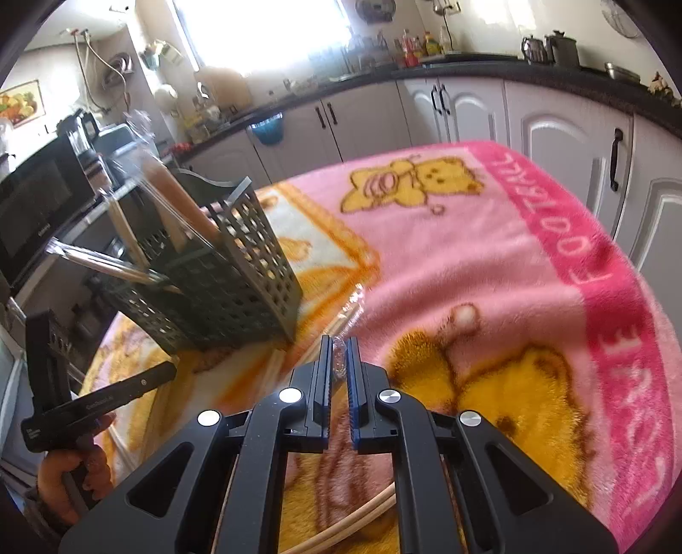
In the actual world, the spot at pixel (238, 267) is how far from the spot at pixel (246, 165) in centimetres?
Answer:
132.9
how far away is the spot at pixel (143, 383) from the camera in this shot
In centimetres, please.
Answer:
17.1
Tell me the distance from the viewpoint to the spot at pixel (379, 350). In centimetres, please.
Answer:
18.0
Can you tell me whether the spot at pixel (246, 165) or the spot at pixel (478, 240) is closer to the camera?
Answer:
spot at pixel (478, 240)
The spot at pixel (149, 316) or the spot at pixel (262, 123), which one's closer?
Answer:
spot at pixel (149, 316)
